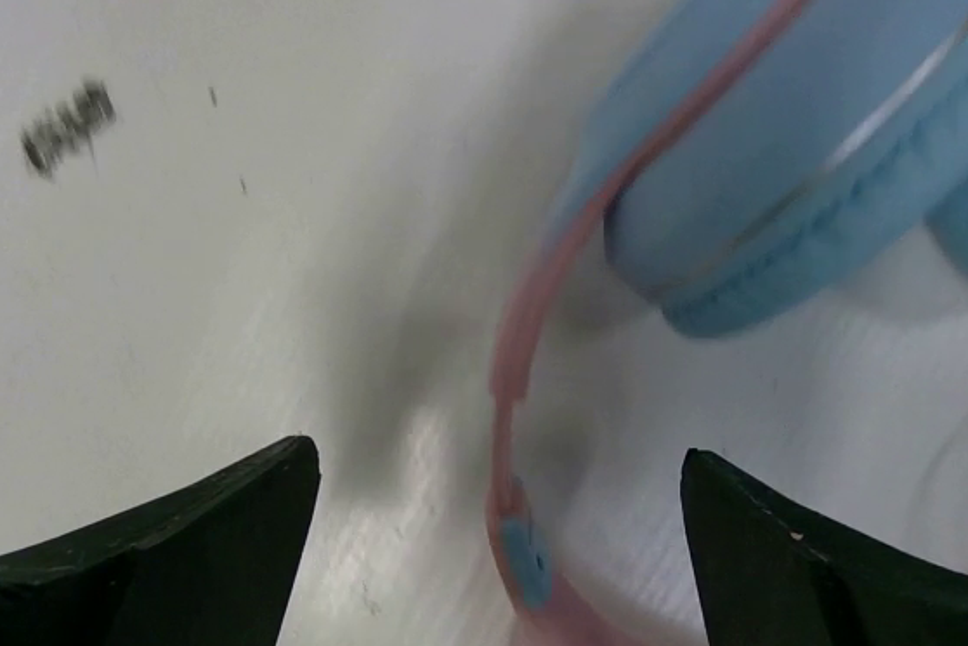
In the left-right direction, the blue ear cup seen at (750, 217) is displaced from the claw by 4.3 centimeters right.
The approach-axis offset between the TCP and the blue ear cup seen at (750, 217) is 1.1 centimeters.
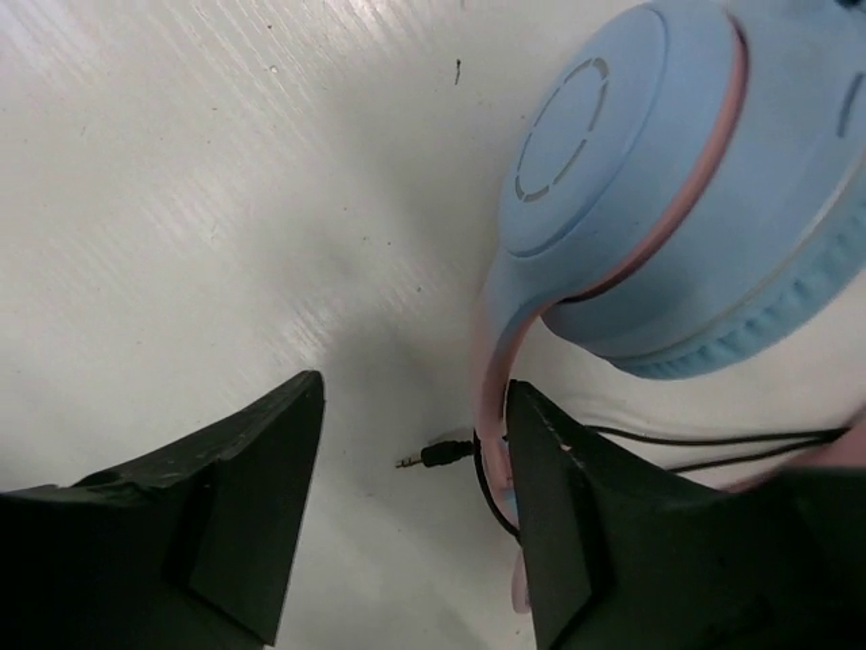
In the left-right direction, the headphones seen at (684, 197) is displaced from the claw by 4.9 centimeters right.
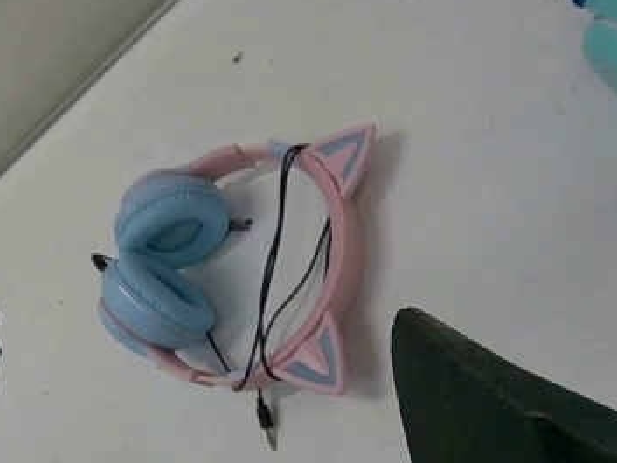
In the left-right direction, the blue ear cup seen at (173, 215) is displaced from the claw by 2.8 centimeters left.
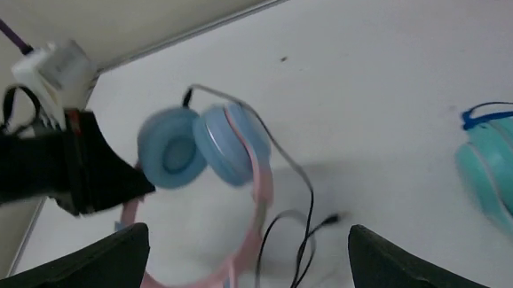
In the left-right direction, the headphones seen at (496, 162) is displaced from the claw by 19.0 centimeters right.
